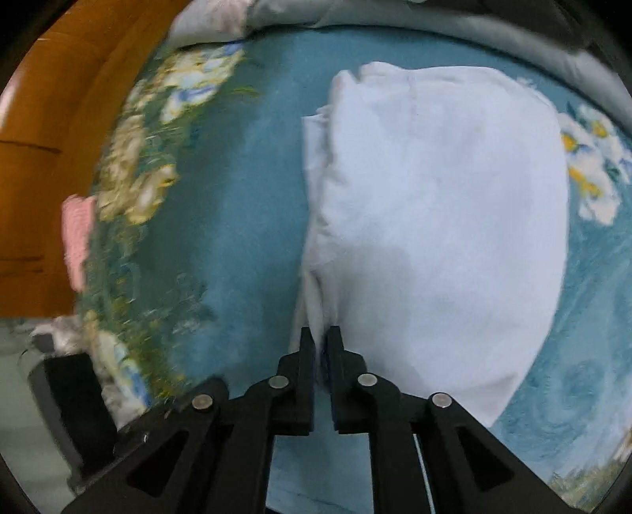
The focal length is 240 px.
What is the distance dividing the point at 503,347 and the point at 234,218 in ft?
0.745

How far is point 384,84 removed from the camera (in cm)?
14.2

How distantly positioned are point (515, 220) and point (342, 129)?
13.3 cm

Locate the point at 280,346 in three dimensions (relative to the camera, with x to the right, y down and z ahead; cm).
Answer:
(-2.7, 5.5, 17.6)

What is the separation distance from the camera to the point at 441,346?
0.133 m

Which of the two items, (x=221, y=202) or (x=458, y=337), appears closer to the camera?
(x=458, y=337)

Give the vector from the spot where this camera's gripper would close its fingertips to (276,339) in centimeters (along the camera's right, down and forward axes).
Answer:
(-3.1, 1.4, 4.9)

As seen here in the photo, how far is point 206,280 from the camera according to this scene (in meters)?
0.207

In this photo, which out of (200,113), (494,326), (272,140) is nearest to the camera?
(494,326)

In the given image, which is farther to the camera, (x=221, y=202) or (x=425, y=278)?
(x=221, y=202)

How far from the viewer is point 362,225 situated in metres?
0.146

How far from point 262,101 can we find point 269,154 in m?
0.068

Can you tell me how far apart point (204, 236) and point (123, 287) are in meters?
0.206

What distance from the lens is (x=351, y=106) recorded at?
14.3 cm

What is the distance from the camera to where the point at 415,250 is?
0.138 meters

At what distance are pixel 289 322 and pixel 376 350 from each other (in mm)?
66

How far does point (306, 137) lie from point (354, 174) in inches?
2.16

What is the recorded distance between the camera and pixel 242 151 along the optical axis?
0.193m

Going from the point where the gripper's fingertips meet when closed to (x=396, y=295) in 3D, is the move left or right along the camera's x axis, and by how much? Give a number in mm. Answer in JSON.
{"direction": "right", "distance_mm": 47}

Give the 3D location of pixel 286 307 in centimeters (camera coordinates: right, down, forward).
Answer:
(-2.1, 2.5, 17.4)

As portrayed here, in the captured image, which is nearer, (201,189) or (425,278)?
(425,278)

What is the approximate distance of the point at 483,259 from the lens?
12.8 centimetres

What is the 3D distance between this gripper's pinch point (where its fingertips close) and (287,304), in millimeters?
52

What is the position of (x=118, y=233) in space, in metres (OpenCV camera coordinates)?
(-0.320, -0.063, 0.295)

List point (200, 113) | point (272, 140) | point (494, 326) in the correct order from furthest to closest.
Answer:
point (200, 113) → point (272, 140) → point (494, 326)

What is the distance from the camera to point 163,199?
240 millimetres

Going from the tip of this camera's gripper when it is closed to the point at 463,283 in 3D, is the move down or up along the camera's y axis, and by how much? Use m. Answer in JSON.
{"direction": "up", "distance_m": 0.030}
